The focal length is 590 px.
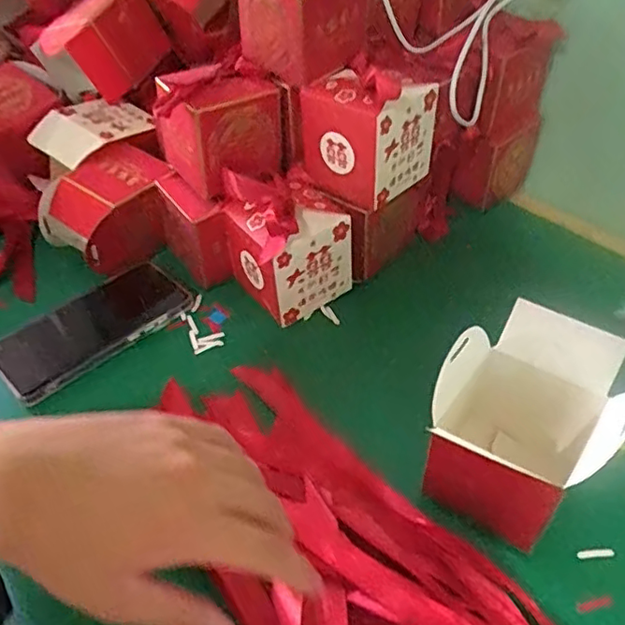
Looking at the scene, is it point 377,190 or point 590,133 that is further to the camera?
point 590,133

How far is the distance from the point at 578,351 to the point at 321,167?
0.268 metres

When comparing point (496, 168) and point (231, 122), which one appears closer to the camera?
point (231, 122)

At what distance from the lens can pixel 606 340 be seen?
380 millimetres

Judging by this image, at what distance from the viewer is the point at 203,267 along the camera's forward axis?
0.589 metres

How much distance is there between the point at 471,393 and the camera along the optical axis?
0.434 meters

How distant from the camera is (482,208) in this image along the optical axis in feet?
2.172

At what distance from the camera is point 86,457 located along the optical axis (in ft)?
0.895

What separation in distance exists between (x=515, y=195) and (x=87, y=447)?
0.573 meters

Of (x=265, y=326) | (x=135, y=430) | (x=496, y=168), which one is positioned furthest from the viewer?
(x=496, y=168)

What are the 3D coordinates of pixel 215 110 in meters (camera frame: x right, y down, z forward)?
(-0.079, -0.165, 0.485)

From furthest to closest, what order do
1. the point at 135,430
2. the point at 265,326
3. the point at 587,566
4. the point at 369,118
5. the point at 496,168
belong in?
the point at 496,168
the point at 265,326
the point at 369,118
the point at 587,566
the point at 135,430

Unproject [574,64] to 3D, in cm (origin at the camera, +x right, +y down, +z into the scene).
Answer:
(26.7, -25.4, 60.8)

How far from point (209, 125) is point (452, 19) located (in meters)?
0.281

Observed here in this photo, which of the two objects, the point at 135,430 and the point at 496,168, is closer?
the point at 135,430

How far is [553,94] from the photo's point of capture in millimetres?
628

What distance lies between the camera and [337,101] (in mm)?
491

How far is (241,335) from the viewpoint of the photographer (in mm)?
540

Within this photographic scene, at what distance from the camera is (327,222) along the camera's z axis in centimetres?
49.8

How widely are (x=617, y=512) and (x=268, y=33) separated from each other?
17.74 inches

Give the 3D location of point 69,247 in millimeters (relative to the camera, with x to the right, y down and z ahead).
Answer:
(-240, -64, 588)

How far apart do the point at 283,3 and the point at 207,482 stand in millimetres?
374
